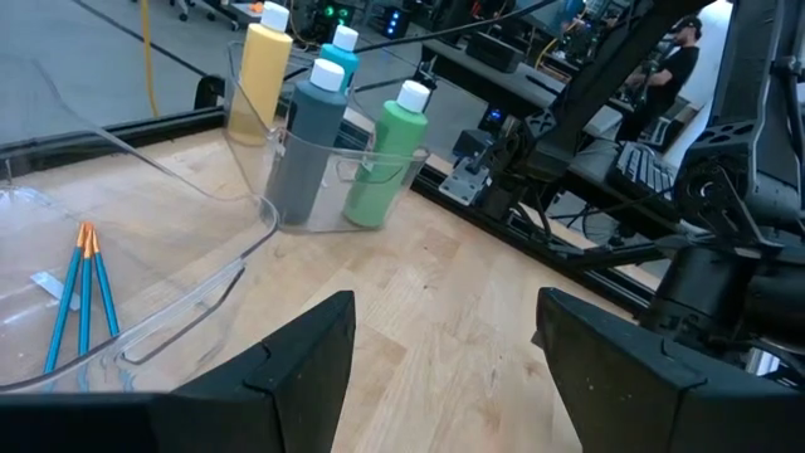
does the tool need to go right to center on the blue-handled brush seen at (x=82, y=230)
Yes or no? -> no
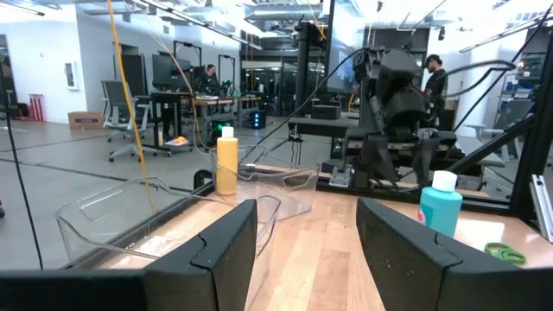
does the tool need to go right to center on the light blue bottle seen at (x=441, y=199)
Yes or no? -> yes
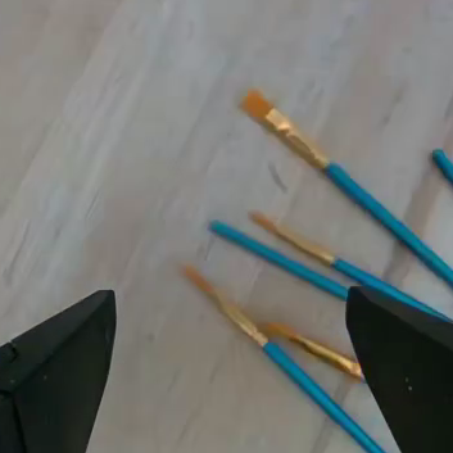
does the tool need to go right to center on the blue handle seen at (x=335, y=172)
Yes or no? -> yes
